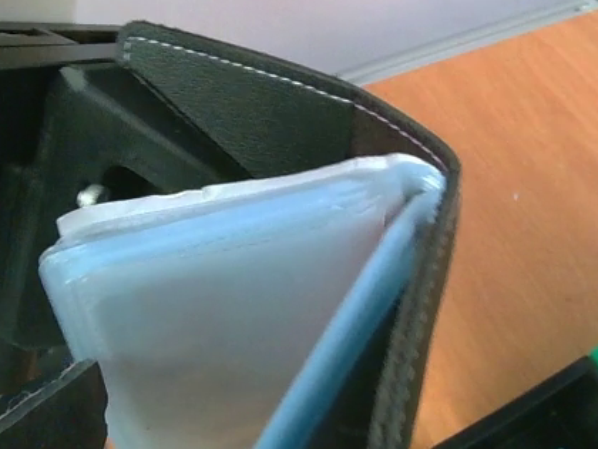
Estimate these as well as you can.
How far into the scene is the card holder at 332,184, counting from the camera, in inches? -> 4
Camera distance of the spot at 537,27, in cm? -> 65
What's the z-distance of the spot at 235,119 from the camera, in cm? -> 12
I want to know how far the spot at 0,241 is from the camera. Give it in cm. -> 13
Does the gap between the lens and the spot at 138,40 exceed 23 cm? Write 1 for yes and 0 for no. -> 0
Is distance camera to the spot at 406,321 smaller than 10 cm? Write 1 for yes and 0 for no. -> 1
